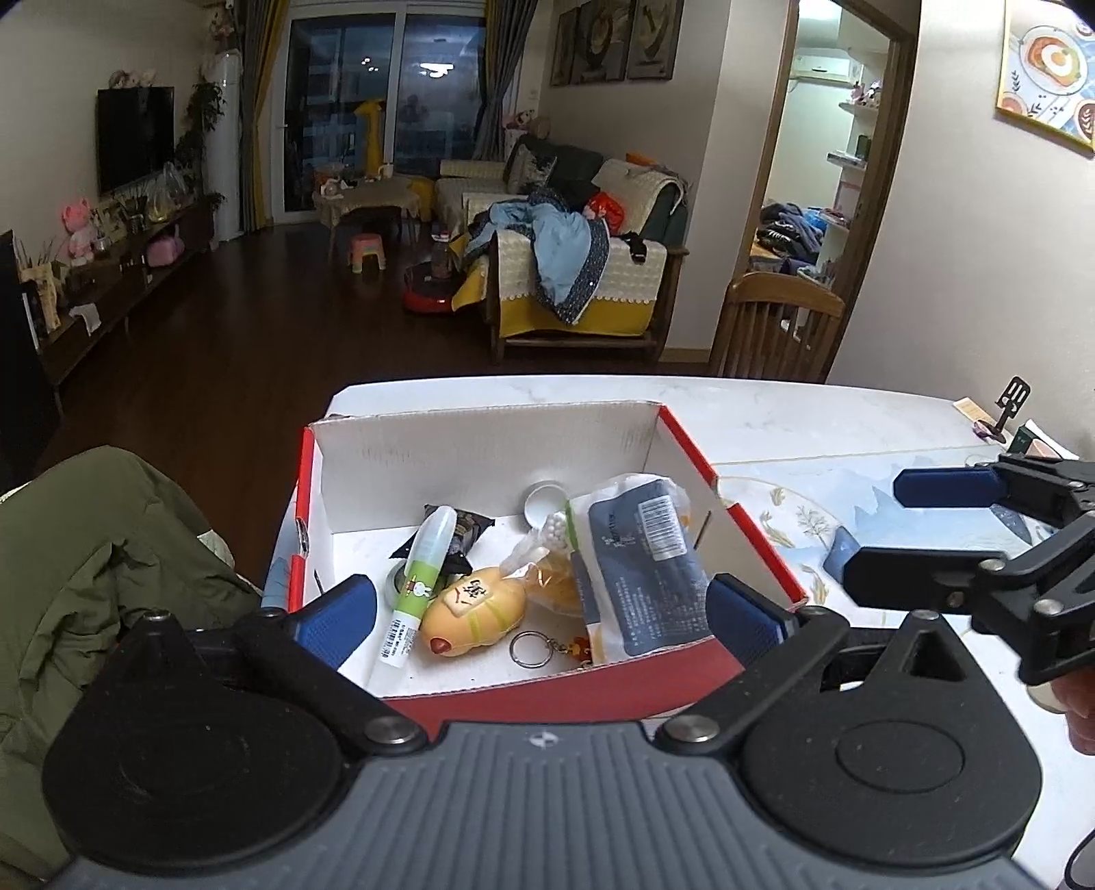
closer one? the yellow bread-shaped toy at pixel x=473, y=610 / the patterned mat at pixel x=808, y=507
The closer one is the yellow bread-shaped toy.
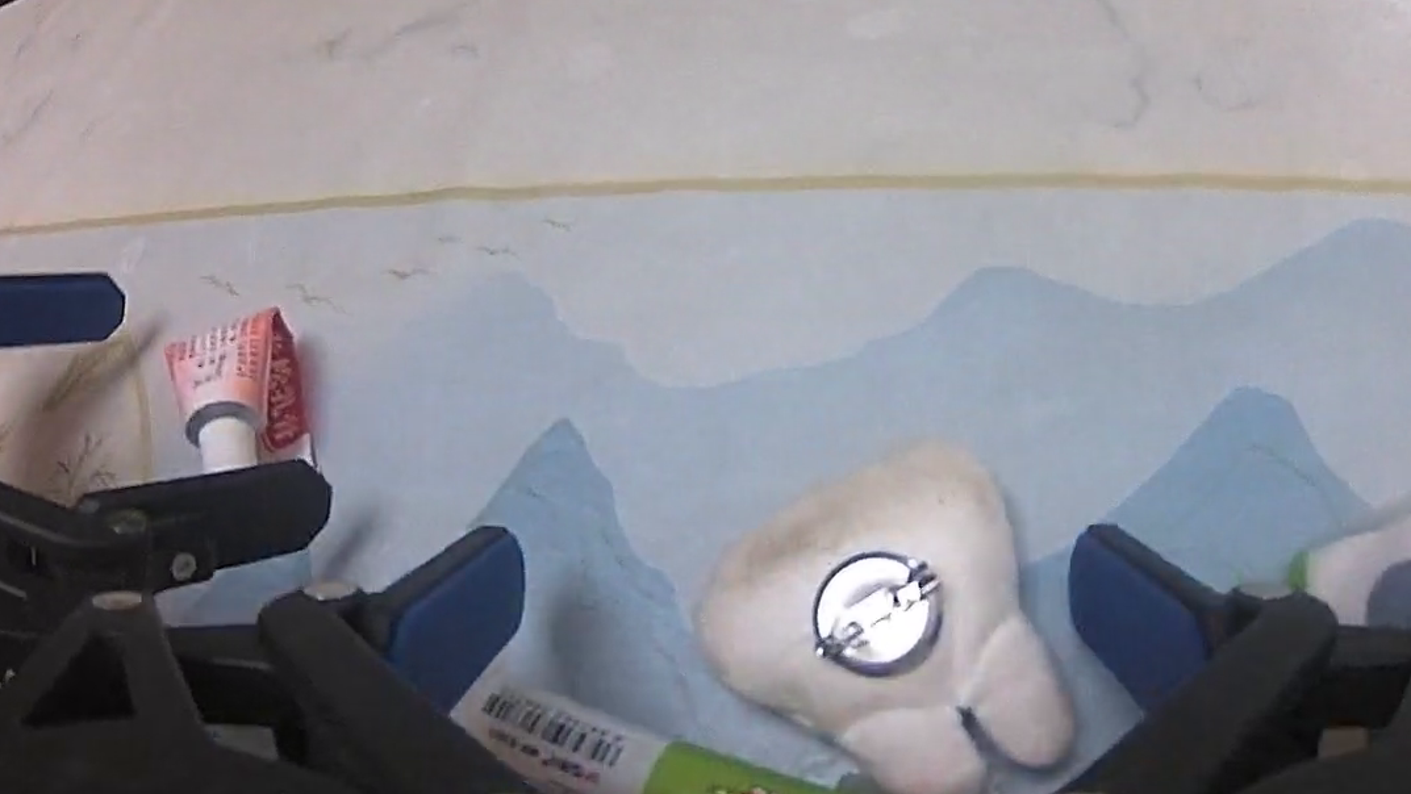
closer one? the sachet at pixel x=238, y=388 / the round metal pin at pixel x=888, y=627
The closer one is the round metal pin.
